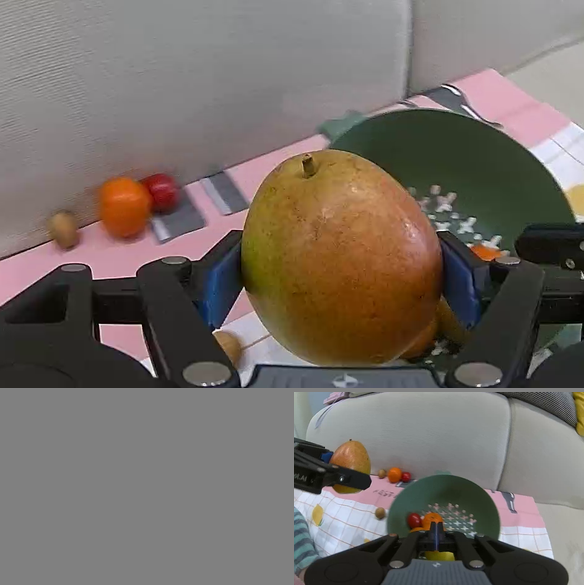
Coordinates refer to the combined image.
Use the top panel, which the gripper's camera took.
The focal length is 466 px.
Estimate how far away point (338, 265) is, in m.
0.10
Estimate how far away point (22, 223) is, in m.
0.29
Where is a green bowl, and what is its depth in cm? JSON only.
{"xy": [516, 164], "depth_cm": 33.9}
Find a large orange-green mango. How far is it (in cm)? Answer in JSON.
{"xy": [342, 254], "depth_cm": 10.5}
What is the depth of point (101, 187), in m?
0.31
